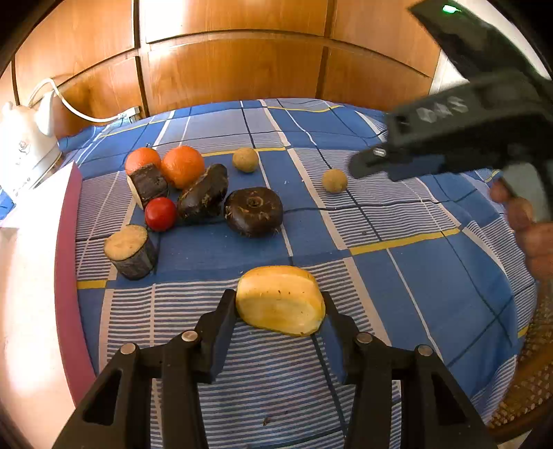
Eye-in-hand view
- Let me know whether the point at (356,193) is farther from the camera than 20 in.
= No
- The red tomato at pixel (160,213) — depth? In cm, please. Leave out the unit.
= 14.0
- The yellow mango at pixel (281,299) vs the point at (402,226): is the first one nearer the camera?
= Yes
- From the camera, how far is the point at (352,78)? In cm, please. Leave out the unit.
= 37.9
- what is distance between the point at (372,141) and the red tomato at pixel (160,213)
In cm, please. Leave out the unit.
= 31.6
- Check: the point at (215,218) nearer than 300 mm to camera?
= Yes
